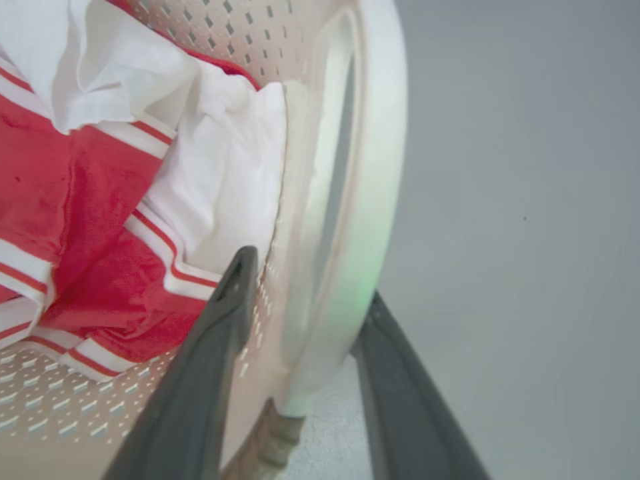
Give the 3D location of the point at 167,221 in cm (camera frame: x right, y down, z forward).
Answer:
(-7.8, -1.0, 16.2)

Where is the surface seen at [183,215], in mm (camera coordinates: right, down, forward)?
(-71, -13, 164)

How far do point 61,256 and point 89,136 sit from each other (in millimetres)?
59

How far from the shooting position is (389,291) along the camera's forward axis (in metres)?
0.219

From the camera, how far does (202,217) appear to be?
0.546ft

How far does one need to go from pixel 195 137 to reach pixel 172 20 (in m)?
0.072

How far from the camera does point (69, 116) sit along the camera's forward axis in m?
0.135

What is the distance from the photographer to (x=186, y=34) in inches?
7.12

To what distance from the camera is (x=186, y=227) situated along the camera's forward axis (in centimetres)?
16.5

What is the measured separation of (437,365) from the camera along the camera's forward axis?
0.220 meters

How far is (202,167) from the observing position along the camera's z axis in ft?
0.554

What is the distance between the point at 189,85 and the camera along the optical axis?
161 millimetres

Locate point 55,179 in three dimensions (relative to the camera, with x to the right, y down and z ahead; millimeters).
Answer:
(-124, -29, 141)

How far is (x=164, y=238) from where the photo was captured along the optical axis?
0.531ft
